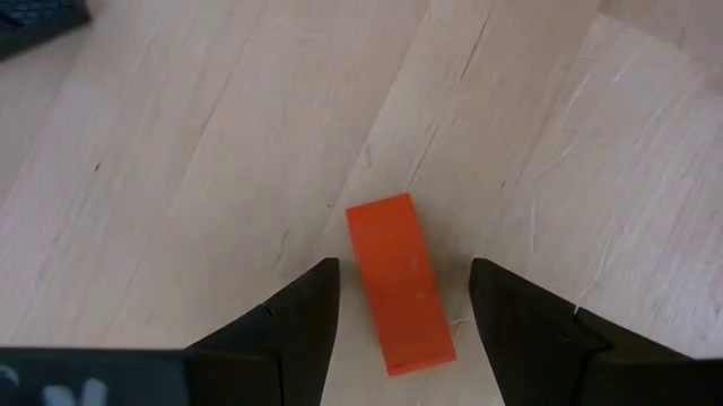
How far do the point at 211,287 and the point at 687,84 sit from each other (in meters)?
0.150

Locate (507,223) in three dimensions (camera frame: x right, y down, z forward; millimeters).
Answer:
(41, 5, 105)

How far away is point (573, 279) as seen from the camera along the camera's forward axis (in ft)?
0.343

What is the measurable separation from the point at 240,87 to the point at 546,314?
0.322ft

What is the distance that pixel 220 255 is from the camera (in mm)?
107

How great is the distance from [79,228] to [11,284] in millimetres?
26

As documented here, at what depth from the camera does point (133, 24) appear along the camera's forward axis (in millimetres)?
109

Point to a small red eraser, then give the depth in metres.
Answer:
[398,281], 0.099 metres

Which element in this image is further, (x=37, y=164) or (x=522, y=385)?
(x=37, y=164)

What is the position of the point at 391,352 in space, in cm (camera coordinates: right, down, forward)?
(0.7, 3.9, 9.8)

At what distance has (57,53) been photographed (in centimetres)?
10.9

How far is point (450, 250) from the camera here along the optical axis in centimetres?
10.6

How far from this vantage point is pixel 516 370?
76 millimetres

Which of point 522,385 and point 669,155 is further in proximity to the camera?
point 669,155

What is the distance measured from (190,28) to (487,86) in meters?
0.090

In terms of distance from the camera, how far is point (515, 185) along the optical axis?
105 millimetres

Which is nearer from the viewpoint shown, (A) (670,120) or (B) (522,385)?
(B) (522,385)

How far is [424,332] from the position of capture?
9.8 cm
